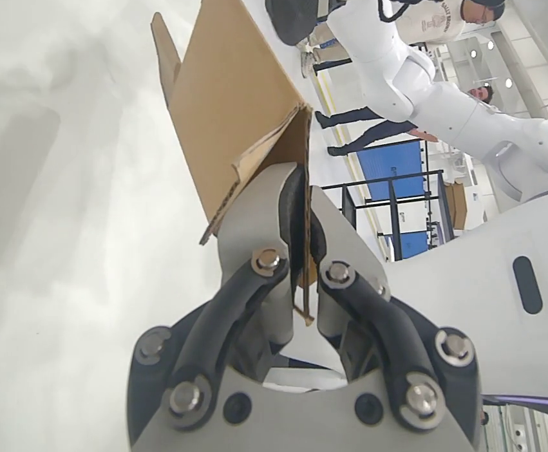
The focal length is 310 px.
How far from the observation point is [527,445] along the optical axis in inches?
147.17

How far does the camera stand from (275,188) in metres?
0.11

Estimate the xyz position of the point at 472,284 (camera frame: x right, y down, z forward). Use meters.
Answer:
(0.264, 0.080, 0.391)

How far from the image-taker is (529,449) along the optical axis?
3.72 meters

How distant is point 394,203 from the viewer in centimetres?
215.0

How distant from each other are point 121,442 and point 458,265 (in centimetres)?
43.8

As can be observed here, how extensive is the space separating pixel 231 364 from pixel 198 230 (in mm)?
374

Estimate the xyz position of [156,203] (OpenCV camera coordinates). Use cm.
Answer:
(-13.3, -2.6, 36.5)

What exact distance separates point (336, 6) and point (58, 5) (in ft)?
0.81

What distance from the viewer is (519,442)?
379.8 centimetres

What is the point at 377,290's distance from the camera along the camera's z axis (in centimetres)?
8.5

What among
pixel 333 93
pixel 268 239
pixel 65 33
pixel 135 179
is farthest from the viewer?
pixel 333 93

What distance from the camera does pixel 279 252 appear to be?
3.55 inches

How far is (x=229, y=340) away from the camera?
75mm

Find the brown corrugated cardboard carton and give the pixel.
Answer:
[228,102]

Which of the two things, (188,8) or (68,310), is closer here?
(68,310)

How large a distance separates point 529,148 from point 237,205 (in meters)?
0.55

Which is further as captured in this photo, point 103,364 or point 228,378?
point 103,364
